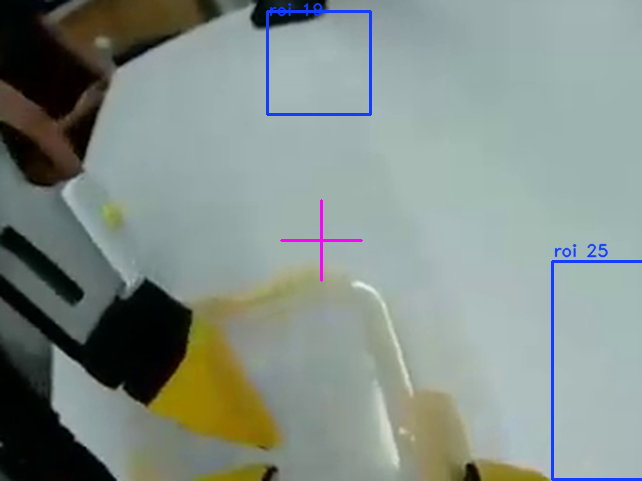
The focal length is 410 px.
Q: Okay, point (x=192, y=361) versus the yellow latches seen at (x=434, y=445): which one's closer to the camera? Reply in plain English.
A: Point (x=192, y=361) is closer to the camera.
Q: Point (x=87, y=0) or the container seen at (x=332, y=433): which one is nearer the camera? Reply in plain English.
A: the container seen at (x=332, y=433)
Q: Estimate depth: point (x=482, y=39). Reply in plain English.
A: Close to 35.2 cm.
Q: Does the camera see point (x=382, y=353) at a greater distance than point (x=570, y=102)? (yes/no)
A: no
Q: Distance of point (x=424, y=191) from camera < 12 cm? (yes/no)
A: no
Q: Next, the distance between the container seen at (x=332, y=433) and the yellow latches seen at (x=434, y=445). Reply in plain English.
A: Straight line: 5.2 cm.
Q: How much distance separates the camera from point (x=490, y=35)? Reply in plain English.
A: Its depth is about 35.4 cm.
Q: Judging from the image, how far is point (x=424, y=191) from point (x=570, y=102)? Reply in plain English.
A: 16.1 cm or so.
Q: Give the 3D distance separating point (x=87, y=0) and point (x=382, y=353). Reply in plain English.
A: It comes to 188.8 cm.
